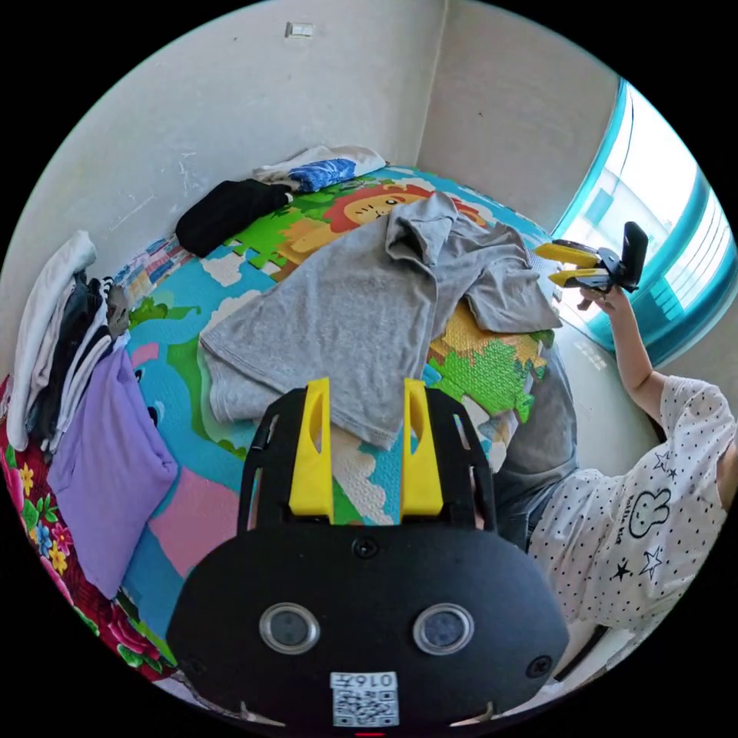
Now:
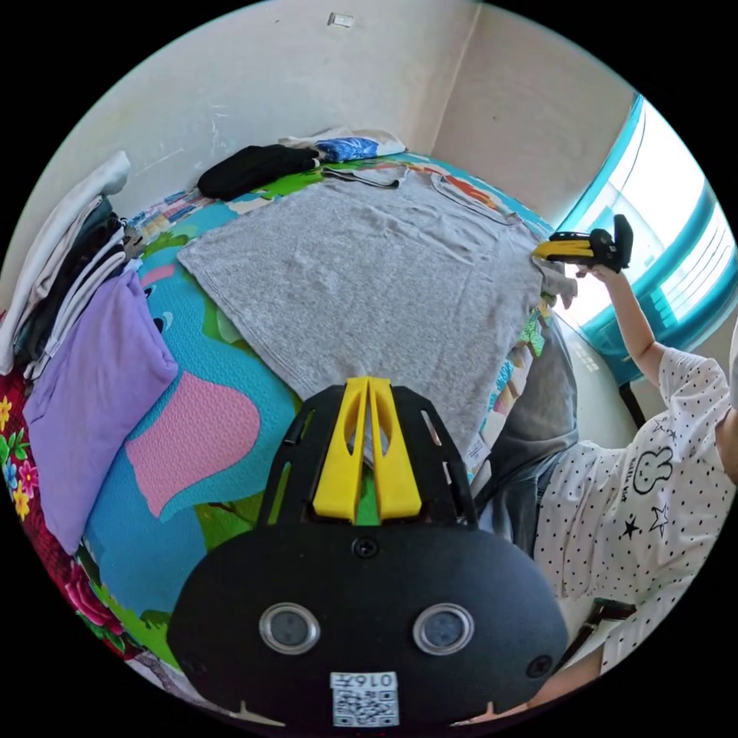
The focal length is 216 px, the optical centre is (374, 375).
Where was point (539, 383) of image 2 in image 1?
[535, 416]
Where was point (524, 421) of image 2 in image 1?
[520, 455]
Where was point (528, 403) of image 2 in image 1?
[523, 438]
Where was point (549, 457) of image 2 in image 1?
[544, 488]
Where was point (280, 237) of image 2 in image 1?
[253, 308]
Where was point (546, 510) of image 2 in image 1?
[534, 546]
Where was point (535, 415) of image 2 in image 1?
[531, 449]
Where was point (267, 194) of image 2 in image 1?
[240, 247]
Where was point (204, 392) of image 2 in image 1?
[207, 485]
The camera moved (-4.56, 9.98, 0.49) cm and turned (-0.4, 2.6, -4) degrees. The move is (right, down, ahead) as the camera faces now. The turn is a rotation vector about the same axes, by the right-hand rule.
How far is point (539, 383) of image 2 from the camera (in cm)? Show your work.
In image 1: (535, 416)
Lens distortion: too large to triangulate
Estimated depth ~ 43.1 cm
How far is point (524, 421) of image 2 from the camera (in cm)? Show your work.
In image 1: (520, 455)
Lens distortion: too large to triangulate
Estimated depth ~ 43.6 cm
